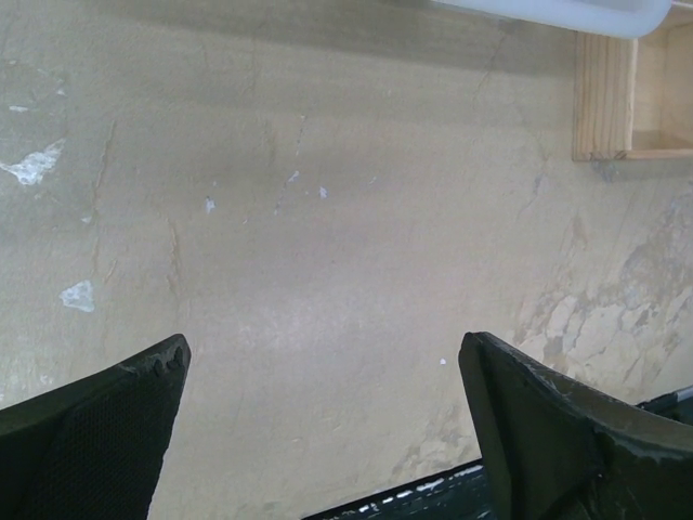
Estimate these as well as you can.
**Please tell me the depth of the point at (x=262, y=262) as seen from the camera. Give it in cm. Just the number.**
29.1

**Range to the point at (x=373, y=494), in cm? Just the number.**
35.4

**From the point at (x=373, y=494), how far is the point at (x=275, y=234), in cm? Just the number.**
21.6

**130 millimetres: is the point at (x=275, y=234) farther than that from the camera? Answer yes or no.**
Yes.

